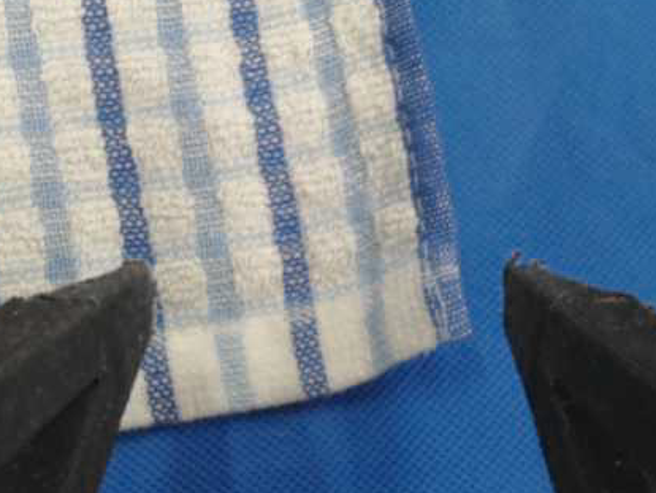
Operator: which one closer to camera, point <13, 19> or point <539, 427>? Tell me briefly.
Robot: Point <539, 427> is closest.
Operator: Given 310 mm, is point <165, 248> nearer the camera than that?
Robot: yes
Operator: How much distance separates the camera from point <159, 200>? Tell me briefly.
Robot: Point <159, 200> sits about 173 mm away.
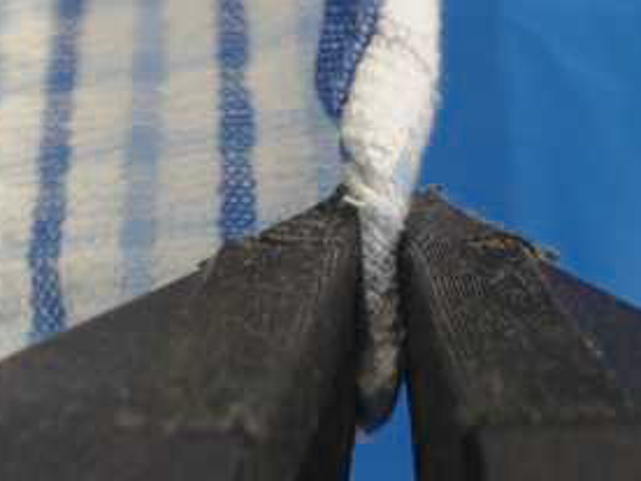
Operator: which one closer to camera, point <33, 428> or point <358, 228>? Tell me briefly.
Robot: Point <33, 428> is closest.
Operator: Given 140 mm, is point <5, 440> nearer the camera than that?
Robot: yes
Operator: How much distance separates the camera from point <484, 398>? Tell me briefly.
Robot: Point <484, 398> sits about 94 mm away.
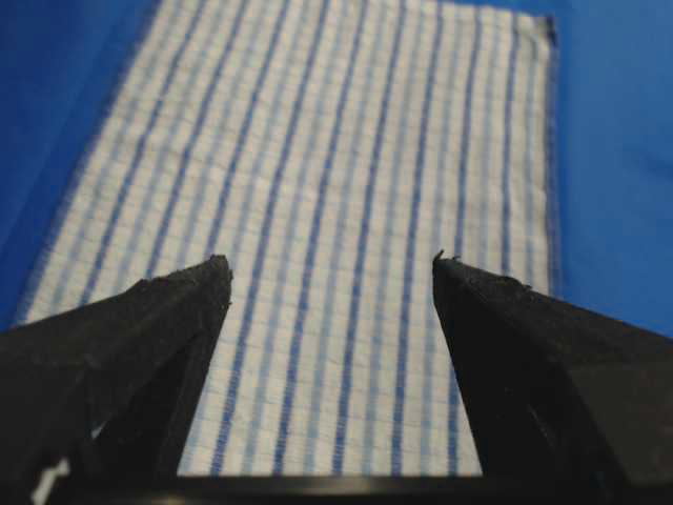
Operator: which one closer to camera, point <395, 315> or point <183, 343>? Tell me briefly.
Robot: Point <183, 343> is closest.
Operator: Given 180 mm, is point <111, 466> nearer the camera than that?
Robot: yes
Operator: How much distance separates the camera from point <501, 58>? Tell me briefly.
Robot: Point <501, 58> sits about 429 mm away.
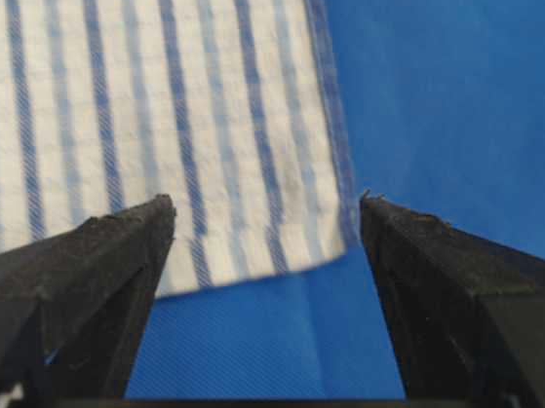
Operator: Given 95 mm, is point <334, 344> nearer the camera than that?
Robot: no
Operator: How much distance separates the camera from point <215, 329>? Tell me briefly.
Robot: Point <215, 329> sits about 201 mm away.
